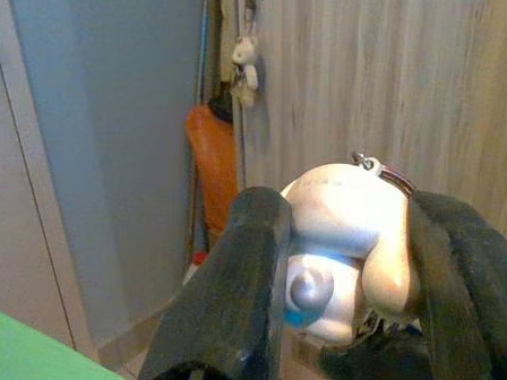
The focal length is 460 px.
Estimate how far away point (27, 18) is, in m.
0.820
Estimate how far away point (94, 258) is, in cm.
104.8
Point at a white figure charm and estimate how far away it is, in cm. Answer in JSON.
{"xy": [246, 84], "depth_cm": 78.5}
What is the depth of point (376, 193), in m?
0.103
